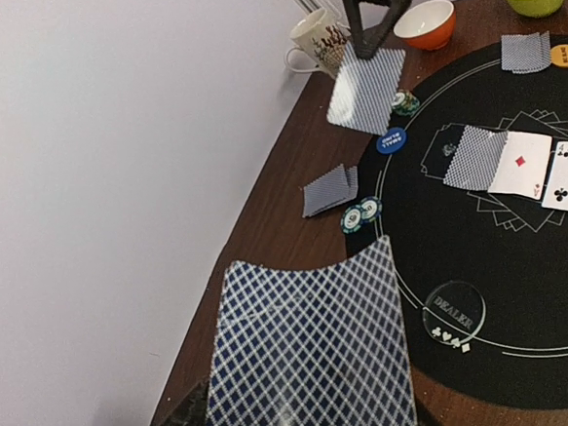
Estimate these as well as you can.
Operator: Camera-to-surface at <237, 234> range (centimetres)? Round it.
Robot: ~61 cm.
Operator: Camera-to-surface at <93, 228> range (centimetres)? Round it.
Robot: ~48 cm.
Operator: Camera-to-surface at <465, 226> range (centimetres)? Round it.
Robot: ~30 cm.
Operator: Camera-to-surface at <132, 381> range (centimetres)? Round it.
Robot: ~51 cm.
